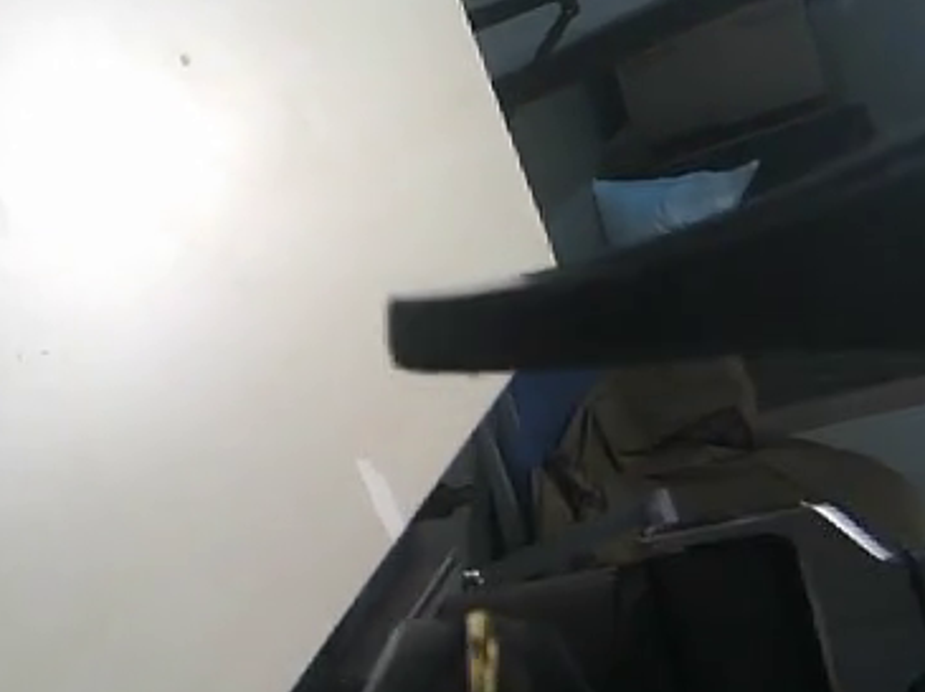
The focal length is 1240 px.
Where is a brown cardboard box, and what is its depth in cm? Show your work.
Position in the image: (741, 67)
Opposite edges: (627, 101), (815, 41)
Apparent size = √((815 - 627)² + (101 - 41)²) = 197 px
Physical size ≈ 52.3 cm
Distance = focal length · physical size / apparent size = 1240 · 52.3 / 197 = 329.2 cm
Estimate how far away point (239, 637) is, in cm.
44.1
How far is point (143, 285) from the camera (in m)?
0.45
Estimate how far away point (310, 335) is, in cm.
54.5
